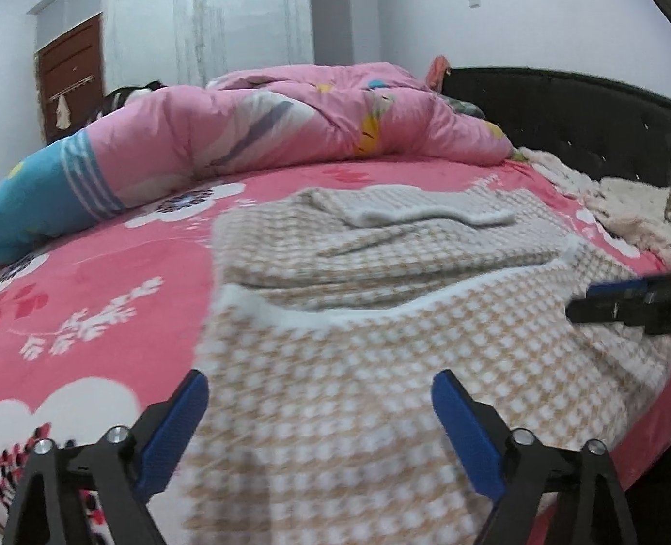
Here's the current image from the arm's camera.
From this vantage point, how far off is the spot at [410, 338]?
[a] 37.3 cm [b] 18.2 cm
b
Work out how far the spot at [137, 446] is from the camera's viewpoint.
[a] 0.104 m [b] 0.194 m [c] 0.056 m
c
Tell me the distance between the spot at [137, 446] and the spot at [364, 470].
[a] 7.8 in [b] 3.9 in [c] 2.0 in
b
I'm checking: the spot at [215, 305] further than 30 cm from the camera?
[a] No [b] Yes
a
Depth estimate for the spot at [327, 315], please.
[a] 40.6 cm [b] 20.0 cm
b
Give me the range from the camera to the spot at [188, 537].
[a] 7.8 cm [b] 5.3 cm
a
